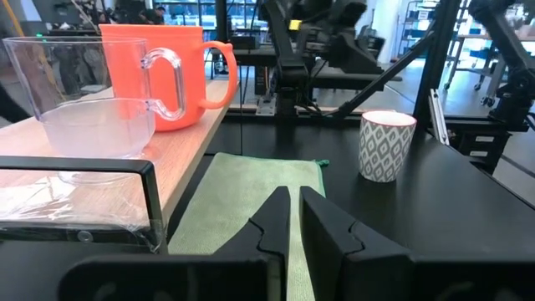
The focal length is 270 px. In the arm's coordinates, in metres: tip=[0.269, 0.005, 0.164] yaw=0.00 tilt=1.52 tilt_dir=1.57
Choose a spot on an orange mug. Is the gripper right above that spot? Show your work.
Orange mug: pixel (163, 70)
Spot straight below the gripper: below the image
Error right in the image ≈ -0.096 m
Error up in the image ≈ 0.128 m
Image right, in the arm's axes = (cos(yaw), sin(yaw)) = (cos(0.00), sin(0.00)) = (1.000, 0.000)
Image up, in the arm's axes = (-sin(yaw), cos(yaw)) = (0.000, 1.000)
Move = error right × image right + error up × image up = -0.096 × (1.000, 0.000) + 0.128 × (0.000, 1.000) = (-0.096, 0.128) m
Goal = tip + move = (0.269, 0.005) + (-0.096, 0.128) = (0.173, 0.133) m
Distance to move = √((-0.096)² + 0.128²) = 0.160 m
Lined up (within 0.02 m)? 0.160 ≥ 0.02, so no
